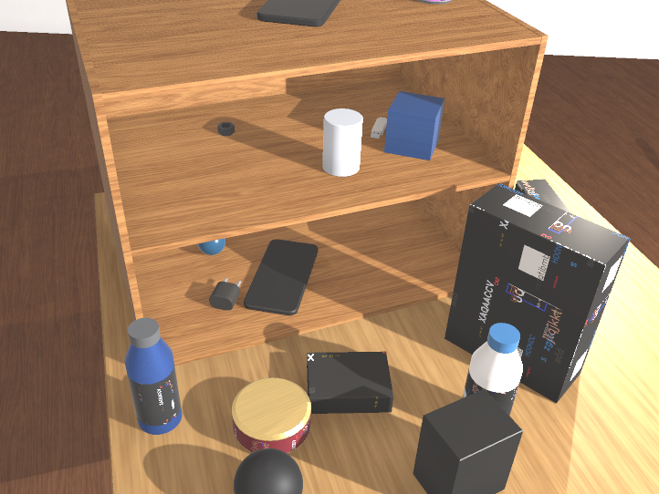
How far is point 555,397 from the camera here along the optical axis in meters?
0.78

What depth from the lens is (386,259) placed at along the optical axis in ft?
3.21

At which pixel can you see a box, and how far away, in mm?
(534, 283), 730 mm

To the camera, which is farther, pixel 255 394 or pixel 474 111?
pixel 474 111

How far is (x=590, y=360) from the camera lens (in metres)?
0.84

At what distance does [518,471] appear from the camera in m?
0.71

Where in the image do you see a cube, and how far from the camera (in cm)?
[413,125], 84.0 cm

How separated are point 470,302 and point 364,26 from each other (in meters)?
0.34

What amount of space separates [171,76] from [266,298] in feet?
1.16

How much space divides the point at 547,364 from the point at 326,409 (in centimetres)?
25.3

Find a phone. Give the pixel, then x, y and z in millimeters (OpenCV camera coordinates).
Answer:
[304, 1], at (-29, -282, 782)

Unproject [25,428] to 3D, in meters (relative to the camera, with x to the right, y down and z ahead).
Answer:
(-0.800, 0.479, 1.782)

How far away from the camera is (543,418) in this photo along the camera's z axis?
30.27 inches

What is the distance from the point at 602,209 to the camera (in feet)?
8.86

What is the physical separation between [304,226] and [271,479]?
48.1 centimetres

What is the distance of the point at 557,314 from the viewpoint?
2.389 ft

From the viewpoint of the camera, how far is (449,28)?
747mm

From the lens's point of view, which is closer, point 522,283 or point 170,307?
point 522,283

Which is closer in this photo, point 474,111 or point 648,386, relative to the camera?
point 648,386

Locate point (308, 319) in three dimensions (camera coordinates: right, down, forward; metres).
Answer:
(-0.026, 0.093, 0.874)
